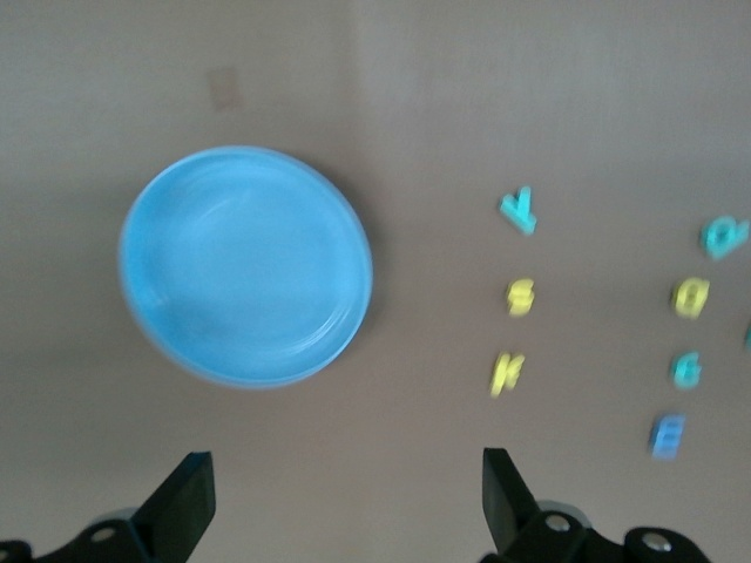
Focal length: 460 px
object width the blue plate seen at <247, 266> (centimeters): 19.8
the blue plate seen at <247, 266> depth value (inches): 14.9
